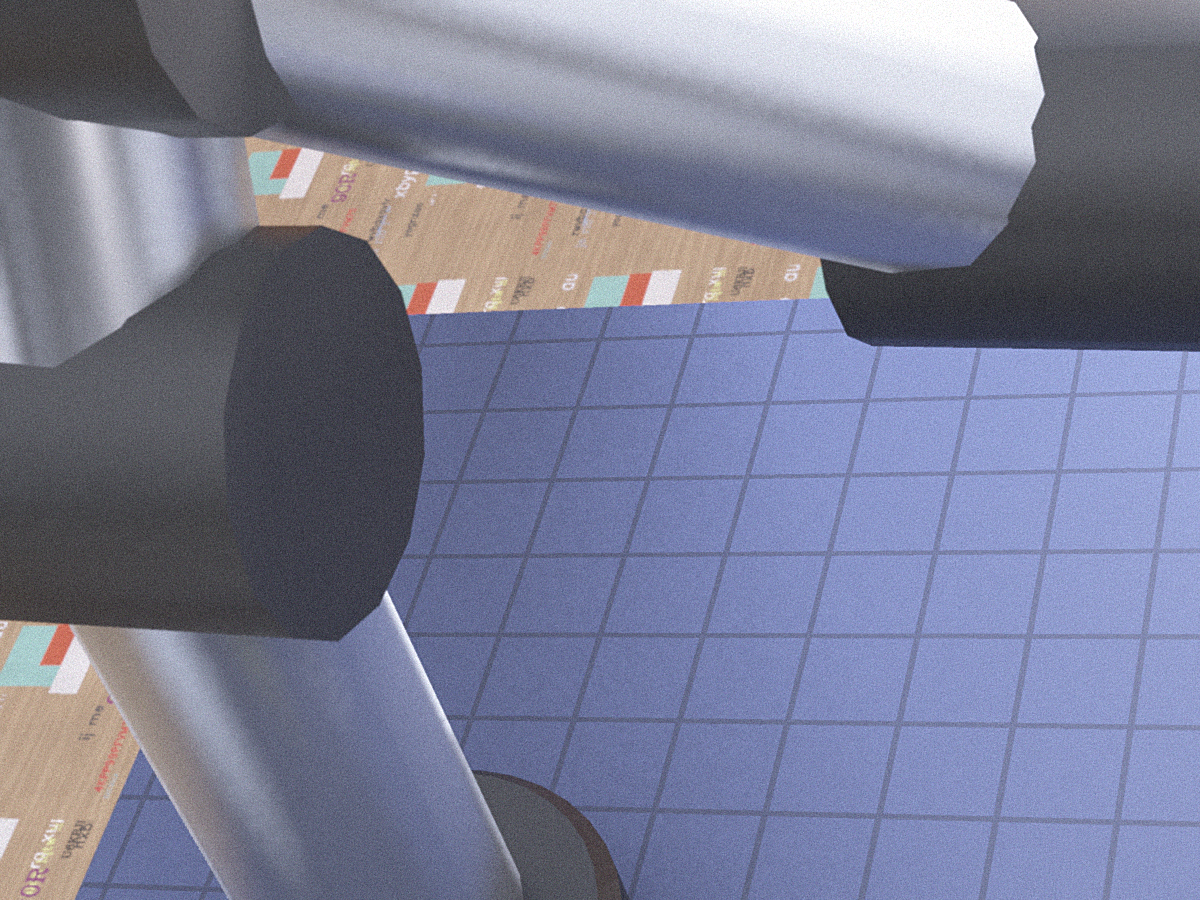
### Can you tell how far pixel [1165, 354] is from the camera?
71.8 centimetres

### Which has the larger depth value, pixel [615, 516] or pixel [199, 0]?
Pixel [615, 516]

### Out of pixel [93, 842] and pixel [984, 139], which is closer in?
Pixel [984, 139]

### Estimate depth: pixel [890, 748].
65.2 centimetres

